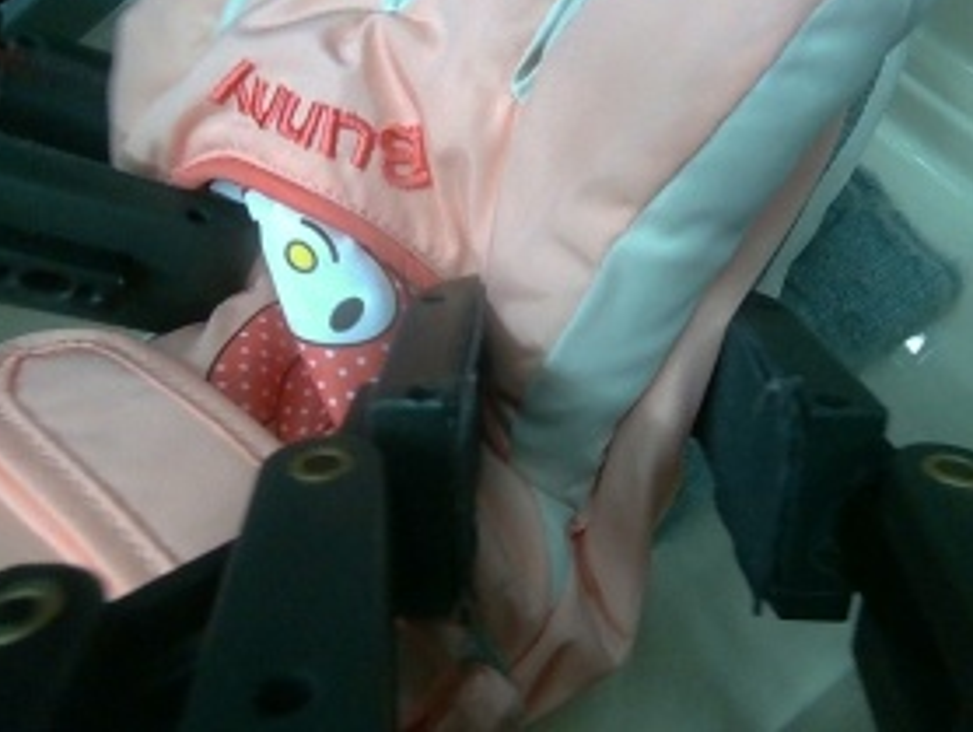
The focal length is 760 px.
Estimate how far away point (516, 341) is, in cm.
8.2
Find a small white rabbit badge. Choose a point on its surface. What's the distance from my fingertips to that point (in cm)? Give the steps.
Where the fingertips would meet: pixel (576, 355), depth ≈ 11.2 cm
Small white rabbit badge: pixel (320, 278), depth ≈ 9.1 cm
Ahead = object depth − fingertip depth = 9.1 − 11.2 = -2.1 cm
Right of the fingertips ≈ -3.2 cm
Down from the fingertips ≈ -1.0 cm
Straight-line distance = √(ahead² + right² + down²) = √((-2.1)² + (-3.2)² + (-1.0)²) = 4.0 cm
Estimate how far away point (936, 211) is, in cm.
17.1
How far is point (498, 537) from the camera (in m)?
0.086
